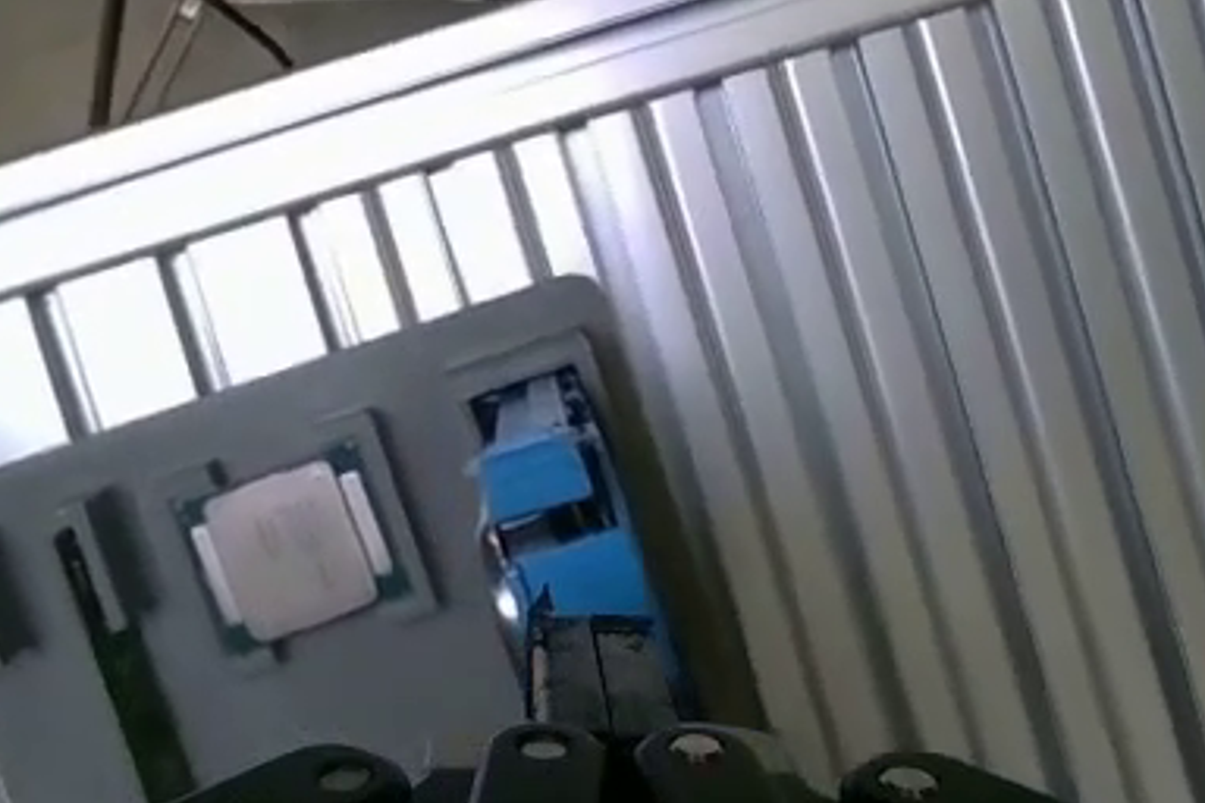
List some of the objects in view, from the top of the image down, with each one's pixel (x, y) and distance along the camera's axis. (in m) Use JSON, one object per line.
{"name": "blue plastic part", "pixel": [531, 475], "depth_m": 0.217}
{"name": "blue plastic part", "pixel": [604, 572], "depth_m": 0.197}

